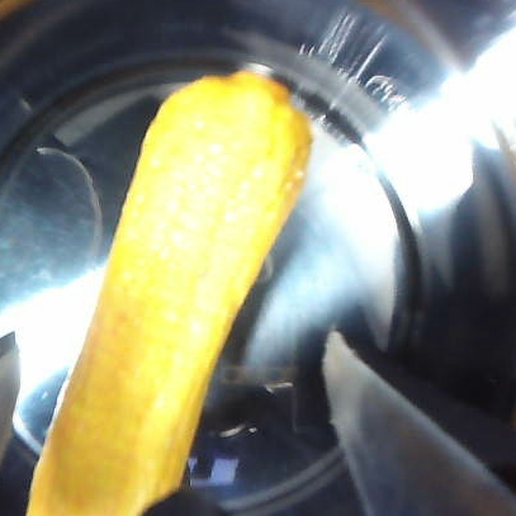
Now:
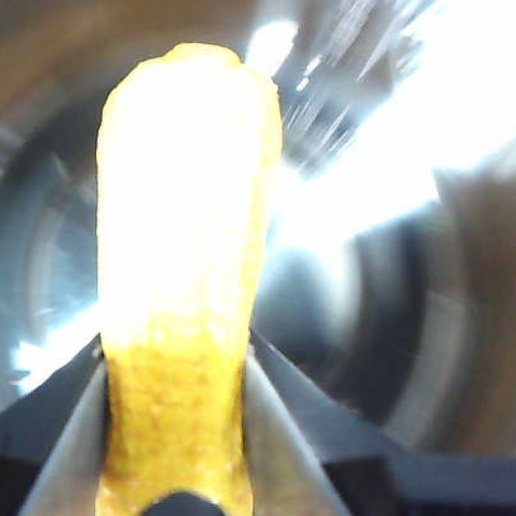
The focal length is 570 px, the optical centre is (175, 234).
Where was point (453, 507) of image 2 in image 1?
on the gripper
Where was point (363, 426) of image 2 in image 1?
on the gripper
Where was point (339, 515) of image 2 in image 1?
on the gripper
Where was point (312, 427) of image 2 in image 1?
on the gripper
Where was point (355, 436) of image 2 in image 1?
on the gripper
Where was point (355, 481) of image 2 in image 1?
on the gripper
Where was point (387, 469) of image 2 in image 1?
on the gripper
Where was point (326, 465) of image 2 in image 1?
on the gripper
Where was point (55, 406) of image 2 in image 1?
on the gripper
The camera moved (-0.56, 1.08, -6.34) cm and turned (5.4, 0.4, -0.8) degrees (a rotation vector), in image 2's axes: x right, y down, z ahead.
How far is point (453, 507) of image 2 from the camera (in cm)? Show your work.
Match in image 1: it moves with the camera, so can't triangulate
Depth ≈ 6.1 cm
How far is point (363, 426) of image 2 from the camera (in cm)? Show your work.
Match in image 1: it moves with the camera, so can't triangulate
Depth ≈ 9.2 cm
